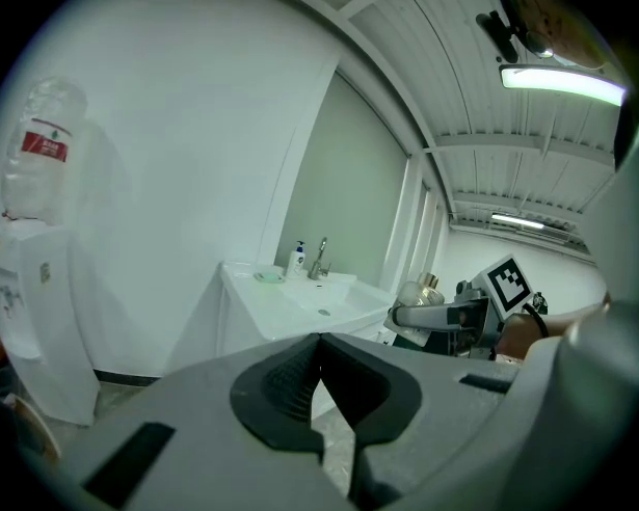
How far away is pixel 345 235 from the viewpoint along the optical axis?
1.357 meters

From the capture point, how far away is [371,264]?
1.774 metres

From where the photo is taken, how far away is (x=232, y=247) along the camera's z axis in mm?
667

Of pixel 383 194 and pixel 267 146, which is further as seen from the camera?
pixel 383 194

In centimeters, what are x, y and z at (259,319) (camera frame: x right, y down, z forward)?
(-14.2, 15.1, 34.0)

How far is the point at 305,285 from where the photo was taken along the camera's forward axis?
2.725 ft

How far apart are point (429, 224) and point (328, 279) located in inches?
107.31

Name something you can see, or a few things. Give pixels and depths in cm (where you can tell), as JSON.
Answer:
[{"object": "counter", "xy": [295, 305], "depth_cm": 54.9}, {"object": "water dispenser", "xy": [29, 295]}, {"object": "bottle", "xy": [419, 297], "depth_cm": 18.6}]

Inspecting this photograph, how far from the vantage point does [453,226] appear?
146.29 inches

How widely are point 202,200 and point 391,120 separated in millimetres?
2130

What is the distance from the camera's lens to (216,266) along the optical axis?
2.079ft

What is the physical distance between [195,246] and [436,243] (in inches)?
162.61

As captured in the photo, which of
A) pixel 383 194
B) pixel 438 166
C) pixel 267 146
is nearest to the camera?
pixel 267 146

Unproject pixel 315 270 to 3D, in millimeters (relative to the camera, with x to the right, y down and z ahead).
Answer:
(-25, 91, 935)

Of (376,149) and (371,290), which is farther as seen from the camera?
(376,149)

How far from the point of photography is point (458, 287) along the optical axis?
197 mm

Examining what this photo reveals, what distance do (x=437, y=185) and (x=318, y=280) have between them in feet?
10.578

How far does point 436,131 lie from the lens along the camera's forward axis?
160.1cm
